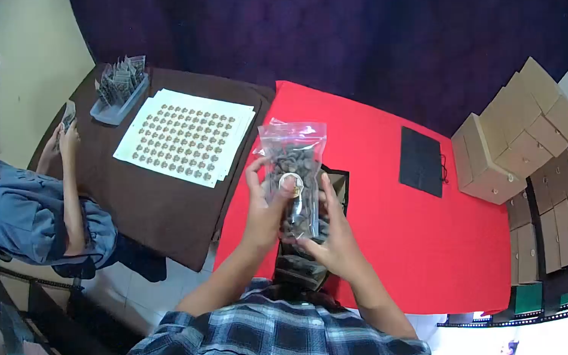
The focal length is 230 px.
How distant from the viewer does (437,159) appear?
848 millimetres

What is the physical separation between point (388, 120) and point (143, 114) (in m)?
1.074

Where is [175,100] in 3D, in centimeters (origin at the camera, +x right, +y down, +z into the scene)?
(-49.6, -34.9, 93.6)

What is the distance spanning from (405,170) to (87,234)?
112.3 cm

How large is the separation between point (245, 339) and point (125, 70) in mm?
1133

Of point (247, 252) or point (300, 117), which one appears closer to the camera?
point (247, 252)

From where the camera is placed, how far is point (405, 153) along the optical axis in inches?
33.32

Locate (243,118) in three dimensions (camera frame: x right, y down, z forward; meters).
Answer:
(-0.164, -0.238, 0.912)

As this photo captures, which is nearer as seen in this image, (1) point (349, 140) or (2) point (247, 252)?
(2) point (247, 252)

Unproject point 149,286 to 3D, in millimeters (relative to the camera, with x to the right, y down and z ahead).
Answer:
(-987, 784, 1340)

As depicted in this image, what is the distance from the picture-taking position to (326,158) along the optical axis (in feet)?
2.559

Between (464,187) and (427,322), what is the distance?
1.140m

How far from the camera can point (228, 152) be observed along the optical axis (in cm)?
84.6

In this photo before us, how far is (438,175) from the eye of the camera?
32.03 inches

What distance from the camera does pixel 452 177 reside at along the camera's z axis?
2.703ft

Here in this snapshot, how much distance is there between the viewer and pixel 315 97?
0.919 meters

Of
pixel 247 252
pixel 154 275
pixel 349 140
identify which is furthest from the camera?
pixel 154 275

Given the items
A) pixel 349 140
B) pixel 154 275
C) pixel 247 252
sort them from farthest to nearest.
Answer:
pixel 154 275, pixel 349 140, pixel 247 252

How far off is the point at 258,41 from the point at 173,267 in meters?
1.426

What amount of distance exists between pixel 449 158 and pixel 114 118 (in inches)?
60.38

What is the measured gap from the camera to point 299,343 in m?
0.233

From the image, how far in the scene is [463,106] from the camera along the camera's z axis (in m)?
0.794
